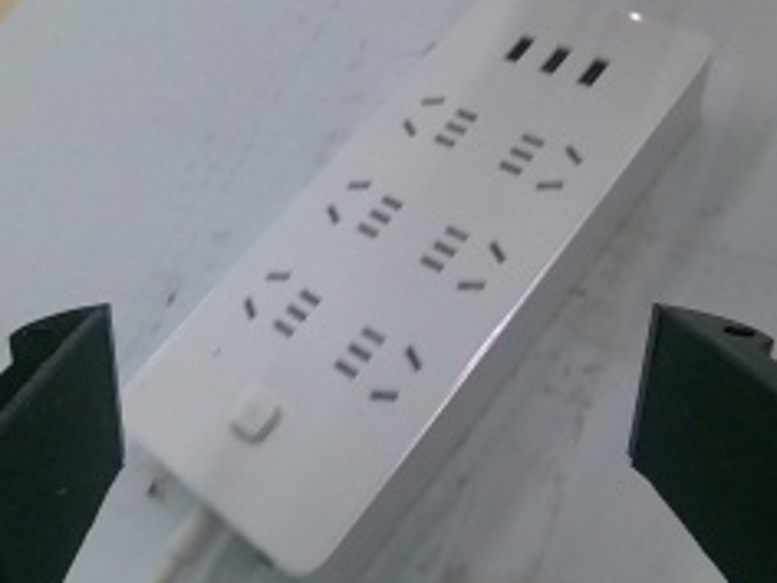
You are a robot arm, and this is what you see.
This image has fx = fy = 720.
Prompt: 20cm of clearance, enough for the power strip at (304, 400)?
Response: Yes

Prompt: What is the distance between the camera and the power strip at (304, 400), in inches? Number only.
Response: 8.1

